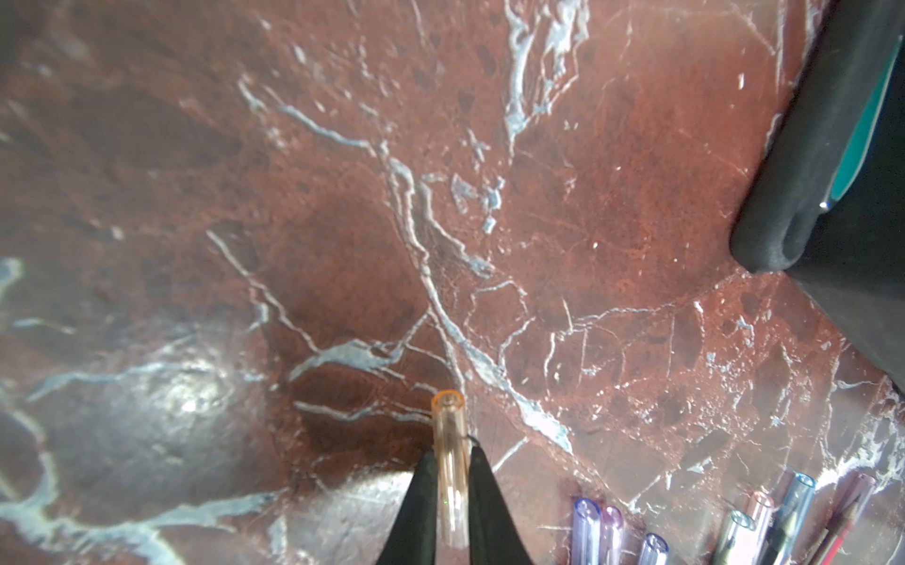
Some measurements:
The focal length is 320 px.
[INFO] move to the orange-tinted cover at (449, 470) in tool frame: left: 0.1 centimeters / down: 0.4 centimeters / back: 0.0 centimeters
